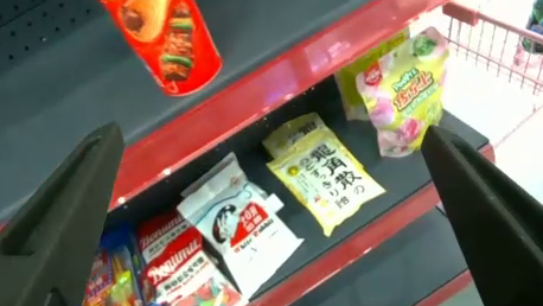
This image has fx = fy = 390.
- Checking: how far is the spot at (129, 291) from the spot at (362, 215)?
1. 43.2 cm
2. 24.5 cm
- 1. 43.2 cm
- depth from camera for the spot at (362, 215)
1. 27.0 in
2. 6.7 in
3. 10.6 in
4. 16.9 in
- 1. 27.0 in
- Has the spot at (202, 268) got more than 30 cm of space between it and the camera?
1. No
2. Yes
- 2. Yes
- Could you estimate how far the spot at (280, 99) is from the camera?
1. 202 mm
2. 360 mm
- 2. 360 mm
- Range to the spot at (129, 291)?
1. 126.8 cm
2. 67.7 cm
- 2. 67.7 cm
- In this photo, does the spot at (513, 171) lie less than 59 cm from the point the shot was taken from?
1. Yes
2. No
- 2. No
